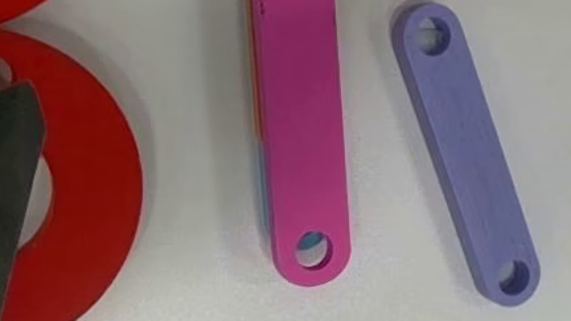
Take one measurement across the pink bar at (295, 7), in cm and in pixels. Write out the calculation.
Actual span ≈ 2.0 cm
Opposite edges: (251, 11), (333, 5)
Span in pixels = √((333 - 251)² + (11 - 5)²) = 82 px
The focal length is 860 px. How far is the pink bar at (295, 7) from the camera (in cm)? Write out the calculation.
Distance from the camera = focal length · actual span / span in pixels = 860 · 2.0 / 82 = 21.0 cm
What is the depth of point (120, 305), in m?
0.205
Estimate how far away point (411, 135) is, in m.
0.228
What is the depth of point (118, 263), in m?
0.196
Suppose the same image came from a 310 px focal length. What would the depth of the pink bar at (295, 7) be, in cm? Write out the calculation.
Distance from the camera = focal length · actual span / span in pixels = 310 · 2.0 / 82 = 7.6 cm
